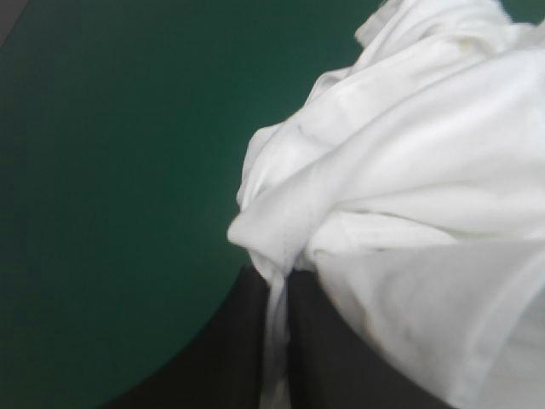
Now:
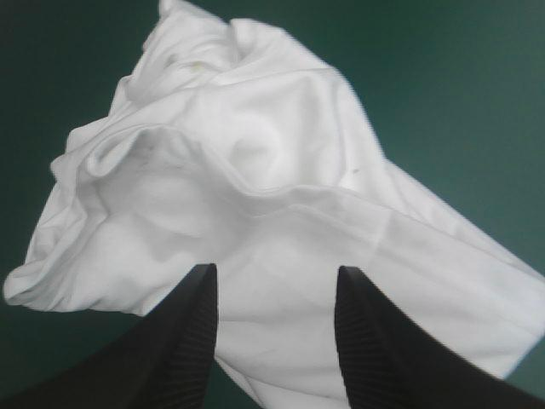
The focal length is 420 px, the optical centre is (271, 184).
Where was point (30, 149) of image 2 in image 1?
[196, 152]
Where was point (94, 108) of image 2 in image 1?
[270, 113]
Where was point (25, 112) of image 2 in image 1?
[197, 111]
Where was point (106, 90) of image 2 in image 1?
[287, 93]
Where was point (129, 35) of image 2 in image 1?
[324, 30]
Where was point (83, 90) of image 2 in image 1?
[262, 92]
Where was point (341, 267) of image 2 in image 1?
on the gripper
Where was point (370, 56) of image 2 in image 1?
out of view
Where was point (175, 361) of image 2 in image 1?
on the gripper
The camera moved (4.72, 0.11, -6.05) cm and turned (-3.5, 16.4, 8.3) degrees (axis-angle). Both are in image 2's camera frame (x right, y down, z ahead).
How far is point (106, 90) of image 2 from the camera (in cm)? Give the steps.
In image 1: (287, 93)
Lens distortion: small
With the camera's turn undone = (287, 93) rotated by (3.5, -16.4, -8.3) degrees = (148, 69)
Shift in x = 148 - 106 = 42 px
Pixels from centre = 148 - 271 = -123 px
Depth = (focal length * move right - pixels from centre * move ahead) / shift = (420 * 4.72 - (-123) * (-6.05)) / 42 = (1982.4 - 744.15) / 42 = 1238.25 / 42 = 29.5 cm
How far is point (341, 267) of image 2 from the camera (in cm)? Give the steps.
In image 1: it moves with the camera, so can't triangulate
Depth by eye ~ 11.8 cm
